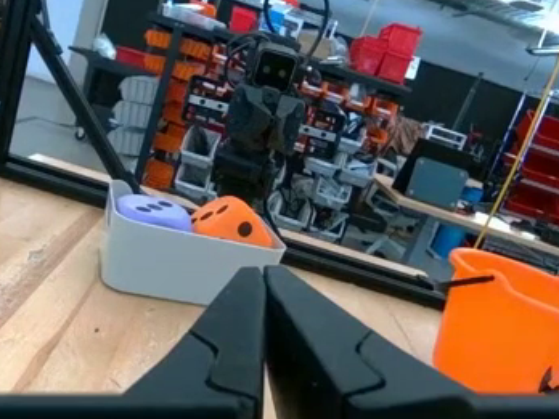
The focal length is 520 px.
Operator: how far away is pixel (32,32) from the camera in this shot
Robot: ~2.2 feet
Operator: whats closer to the camera pixel (479,326) or pixel (519,69)
Robot: pixel (479,326)
Operator: How far would I have to move to get from the light grey plastic bin at pixel (174,267) to pixel (383,222) in a straight line?
Robot: ~11.6 feet
